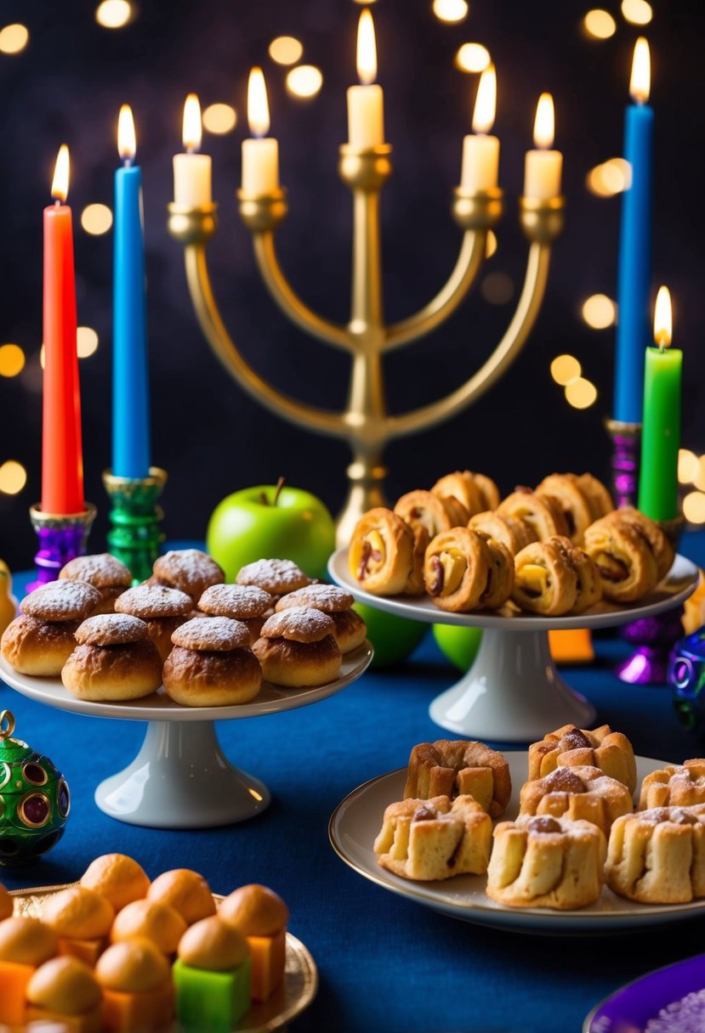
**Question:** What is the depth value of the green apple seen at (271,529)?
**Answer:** 4.6 feet

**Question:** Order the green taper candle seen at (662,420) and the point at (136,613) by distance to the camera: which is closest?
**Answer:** the point at (136,613)

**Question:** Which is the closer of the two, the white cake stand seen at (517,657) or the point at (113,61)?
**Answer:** the white cake stand seen at (517,657)

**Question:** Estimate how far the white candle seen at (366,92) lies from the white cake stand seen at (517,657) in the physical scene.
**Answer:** 1.4 feet

